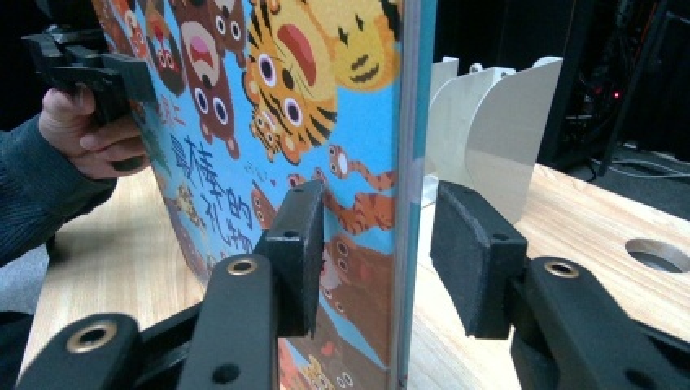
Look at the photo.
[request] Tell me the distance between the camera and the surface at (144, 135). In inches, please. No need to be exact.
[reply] 11 inches.
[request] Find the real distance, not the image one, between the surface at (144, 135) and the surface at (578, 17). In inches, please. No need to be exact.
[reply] 58 inches.
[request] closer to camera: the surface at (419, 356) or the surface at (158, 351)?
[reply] The surface at (158, 351).
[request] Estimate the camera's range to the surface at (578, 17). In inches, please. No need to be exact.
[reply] 48 inches.
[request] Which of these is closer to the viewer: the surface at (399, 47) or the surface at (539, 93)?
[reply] The surface at (399, 47).
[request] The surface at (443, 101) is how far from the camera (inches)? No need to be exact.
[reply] 13 inches.
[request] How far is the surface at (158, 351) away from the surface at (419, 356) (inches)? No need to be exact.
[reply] 9 inches.
